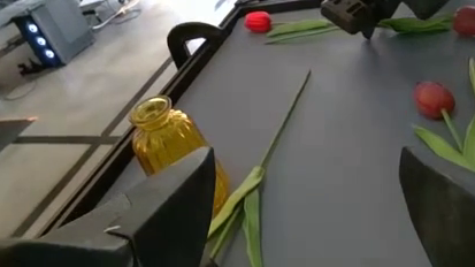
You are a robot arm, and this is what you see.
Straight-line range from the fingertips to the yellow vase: 8 inches.
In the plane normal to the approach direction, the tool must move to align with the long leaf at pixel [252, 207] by 1 inch left and 6 inches down.
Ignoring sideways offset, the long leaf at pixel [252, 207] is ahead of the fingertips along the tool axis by 7 inches.
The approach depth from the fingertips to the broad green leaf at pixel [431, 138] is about 8 inches.
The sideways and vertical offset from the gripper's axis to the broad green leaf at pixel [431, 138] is 5 inches right and 4 inches down.
